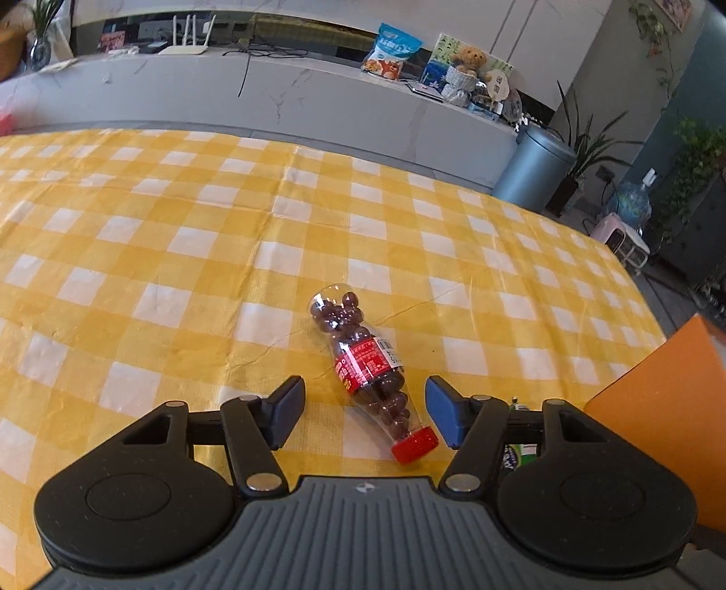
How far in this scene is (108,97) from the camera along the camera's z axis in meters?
0.929

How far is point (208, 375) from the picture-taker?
0.503ft

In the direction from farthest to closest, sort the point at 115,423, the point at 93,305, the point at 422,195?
the point at 422,195 > the point at 93,305 > the point at 115,423

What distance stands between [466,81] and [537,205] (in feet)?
2.062

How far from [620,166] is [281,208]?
2334 mm

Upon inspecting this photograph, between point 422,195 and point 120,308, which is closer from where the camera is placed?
point 120,308

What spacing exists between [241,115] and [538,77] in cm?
139.8

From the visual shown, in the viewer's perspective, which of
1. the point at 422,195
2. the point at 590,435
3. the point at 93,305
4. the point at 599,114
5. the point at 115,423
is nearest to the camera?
the point at 590,435

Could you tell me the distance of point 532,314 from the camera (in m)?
0.260

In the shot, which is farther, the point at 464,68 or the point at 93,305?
the point at 464,68

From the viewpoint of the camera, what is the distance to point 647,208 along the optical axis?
148.9 centimetres

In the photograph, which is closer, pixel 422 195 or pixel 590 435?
pixel 590 435

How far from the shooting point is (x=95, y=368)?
0.131 metres

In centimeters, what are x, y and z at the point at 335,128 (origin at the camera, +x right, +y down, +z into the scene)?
(-11.7, -70.5, 122.8)

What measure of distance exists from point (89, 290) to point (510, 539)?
0.745 feet

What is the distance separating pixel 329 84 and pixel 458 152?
0.610 m

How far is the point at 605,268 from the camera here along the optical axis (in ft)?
1.276

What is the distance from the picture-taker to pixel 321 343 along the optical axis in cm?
18.6

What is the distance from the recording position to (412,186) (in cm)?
34.0

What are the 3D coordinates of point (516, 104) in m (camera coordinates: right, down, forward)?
(0.734, -0.959, 1.304)

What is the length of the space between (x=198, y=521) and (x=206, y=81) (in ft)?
4.702

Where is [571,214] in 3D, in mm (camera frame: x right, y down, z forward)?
(1225, -526, 1686)

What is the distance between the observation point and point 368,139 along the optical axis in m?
1.272
